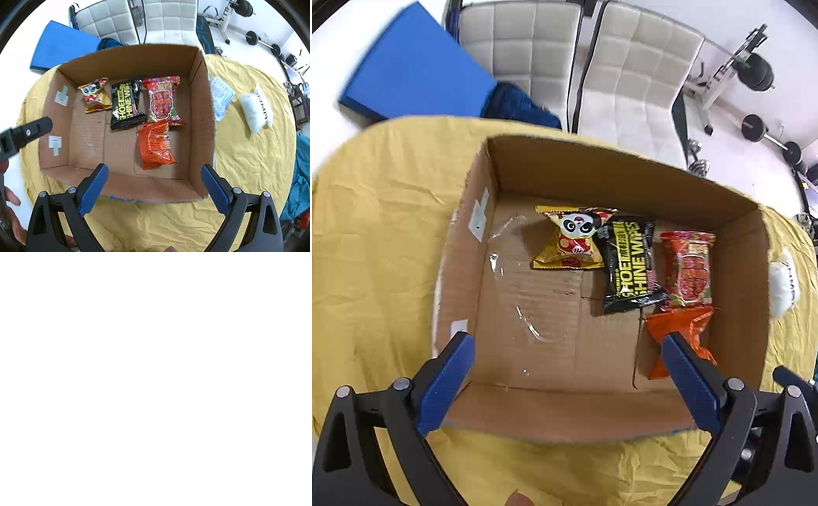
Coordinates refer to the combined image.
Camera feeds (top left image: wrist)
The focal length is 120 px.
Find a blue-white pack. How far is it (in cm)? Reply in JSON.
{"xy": [222, 97], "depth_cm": 23.0}
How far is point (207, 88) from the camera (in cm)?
15.9
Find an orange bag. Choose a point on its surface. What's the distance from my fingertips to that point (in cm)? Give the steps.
Where the fingertips would meet: pixel (154, 164), depth ~ 12.9 cm
Orange bag: pixel (156, 145), depth ~ 20.4 cm
Forward = object depth - fingertip depth = 20.4 - 12.9 = 7.5 cm
Right of the fingertips ~ 0.3 cm
Down from the fingertips ~ -1.2 cm
Total distance = sqrt(forward**2 + right**2 + down**2) = sqrt(7.5**2 + 0.3**2 + (-1.2)**2) = 7.6 cm
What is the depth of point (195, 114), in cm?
22.3
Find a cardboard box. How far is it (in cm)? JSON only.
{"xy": [201, 93], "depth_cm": 18.5}
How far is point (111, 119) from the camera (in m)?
0.252
